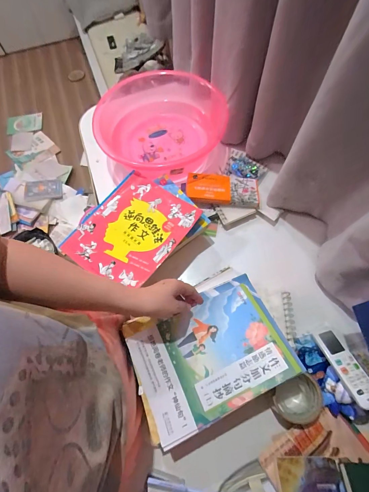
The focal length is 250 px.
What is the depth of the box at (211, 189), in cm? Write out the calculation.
Endpoints: (185, 187), (230, 190)
Actual span ~ 11.7 cm
Span in pixels = sqrt((230 - 185)**2 + (190 - 187)**2) = 45 px
Distance from the camera = focal length * actual span / span in pixels = 250 * 11.7 / 45 = 65.0 cm
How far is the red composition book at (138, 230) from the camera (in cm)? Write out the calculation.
Endpoints: (162, 186), (92, 273)
Actual span ~ 25.4 cm
Span in pixels = sqrt((162 - 92)**2 + (273 - 186)**2) = 112 px
Distance from the camera = focal length * actual span / span in pixels = 250 * 25.4 / 112 = 56.7 cm
